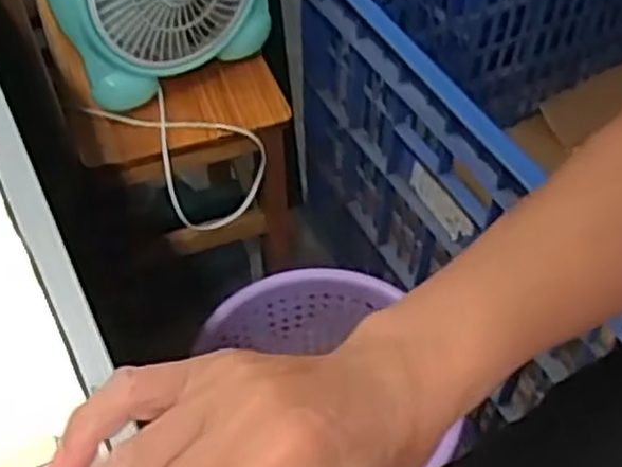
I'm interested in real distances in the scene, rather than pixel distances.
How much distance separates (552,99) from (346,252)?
1.494 ft

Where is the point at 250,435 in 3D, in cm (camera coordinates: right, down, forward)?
(-2.0, 6.4, 26.6)

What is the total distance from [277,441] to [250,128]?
0.625 metres

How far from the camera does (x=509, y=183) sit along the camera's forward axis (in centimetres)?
77.7

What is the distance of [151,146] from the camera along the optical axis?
84.4 cm

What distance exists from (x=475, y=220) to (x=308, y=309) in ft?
0.712

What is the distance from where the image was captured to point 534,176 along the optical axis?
0.748m

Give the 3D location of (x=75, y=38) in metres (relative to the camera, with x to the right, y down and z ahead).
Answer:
(-0.231, -0.191, 0.791)

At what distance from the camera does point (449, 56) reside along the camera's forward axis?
1240 mm

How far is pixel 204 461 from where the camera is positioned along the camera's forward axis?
268 millimetres

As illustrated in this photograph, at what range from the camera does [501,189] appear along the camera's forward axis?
78.6 centimetres

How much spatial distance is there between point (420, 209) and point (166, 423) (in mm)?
706

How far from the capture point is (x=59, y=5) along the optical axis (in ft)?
2.506

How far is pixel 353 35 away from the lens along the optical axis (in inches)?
36.26

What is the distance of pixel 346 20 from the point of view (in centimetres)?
92.5

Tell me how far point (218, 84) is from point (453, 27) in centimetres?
45.5

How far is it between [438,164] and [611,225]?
486 mm

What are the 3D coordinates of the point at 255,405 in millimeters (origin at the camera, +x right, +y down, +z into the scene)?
(-19, 55, 274)
